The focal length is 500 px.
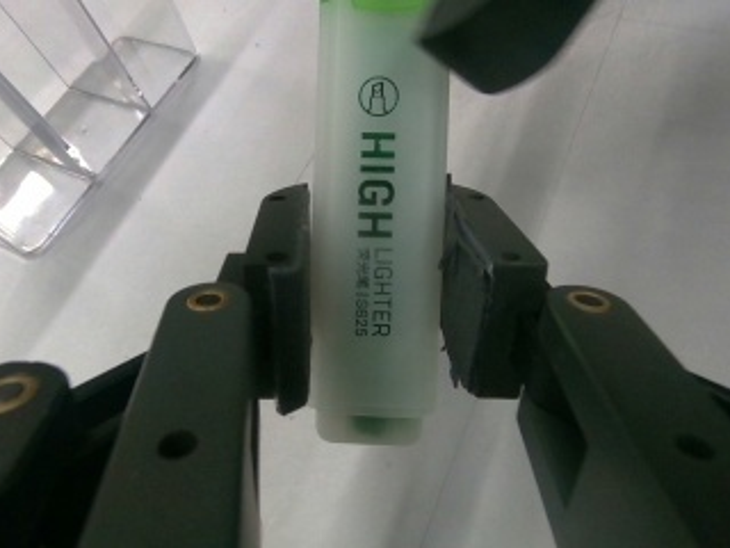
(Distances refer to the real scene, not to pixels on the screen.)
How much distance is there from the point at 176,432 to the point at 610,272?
151mm

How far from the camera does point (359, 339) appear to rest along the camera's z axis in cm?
8.3

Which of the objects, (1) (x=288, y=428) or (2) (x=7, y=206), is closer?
(1) (x=288, y=428)

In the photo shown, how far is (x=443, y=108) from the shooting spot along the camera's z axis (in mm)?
83

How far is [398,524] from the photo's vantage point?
13.7 cm

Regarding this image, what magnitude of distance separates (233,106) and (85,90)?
0.08 metres

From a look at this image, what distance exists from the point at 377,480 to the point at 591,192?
0.397 feet

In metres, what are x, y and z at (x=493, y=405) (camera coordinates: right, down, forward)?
(0.038, 0.039, 0.149)

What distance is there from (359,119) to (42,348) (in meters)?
0.16

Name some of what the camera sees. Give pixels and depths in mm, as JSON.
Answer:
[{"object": "pale plastic highlighter", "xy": [379, 229], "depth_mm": 83}]

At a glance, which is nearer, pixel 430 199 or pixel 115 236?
pixel 430 199

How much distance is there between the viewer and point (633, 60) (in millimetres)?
203

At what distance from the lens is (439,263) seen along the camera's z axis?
0.09 metres

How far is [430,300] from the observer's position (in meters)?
0.09

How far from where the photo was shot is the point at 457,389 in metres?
0.15

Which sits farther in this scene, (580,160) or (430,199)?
(580,160)

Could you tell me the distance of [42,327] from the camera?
18.1 cm

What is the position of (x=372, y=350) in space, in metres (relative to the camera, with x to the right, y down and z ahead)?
(0.001, 0.013, 0.084)
